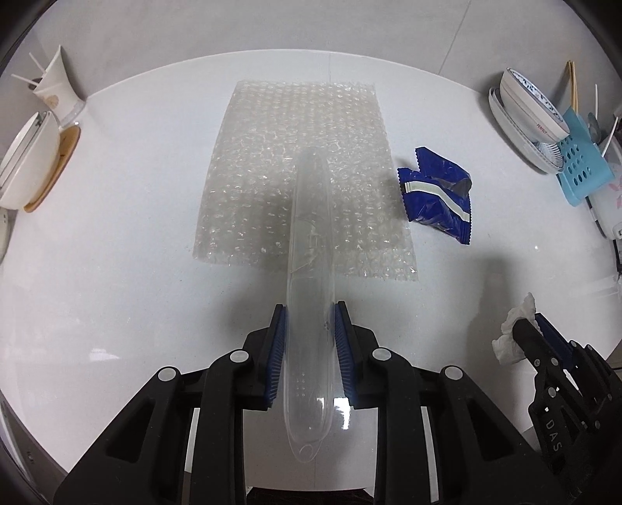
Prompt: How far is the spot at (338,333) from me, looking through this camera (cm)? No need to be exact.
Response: 10

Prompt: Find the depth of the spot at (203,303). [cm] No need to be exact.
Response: 17

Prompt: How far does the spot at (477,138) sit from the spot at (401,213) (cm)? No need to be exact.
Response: 20

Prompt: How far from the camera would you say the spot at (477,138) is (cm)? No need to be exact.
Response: 24

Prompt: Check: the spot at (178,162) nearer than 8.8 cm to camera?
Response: no

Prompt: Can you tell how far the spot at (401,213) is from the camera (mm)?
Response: 196

